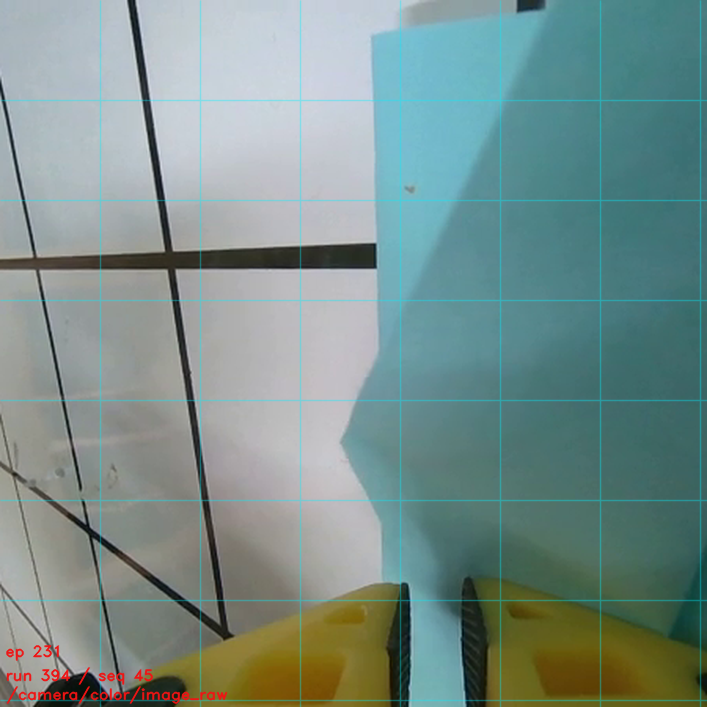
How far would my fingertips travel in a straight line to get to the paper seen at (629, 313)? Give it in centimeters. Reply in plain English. Around 5.3 cm, I'd say.
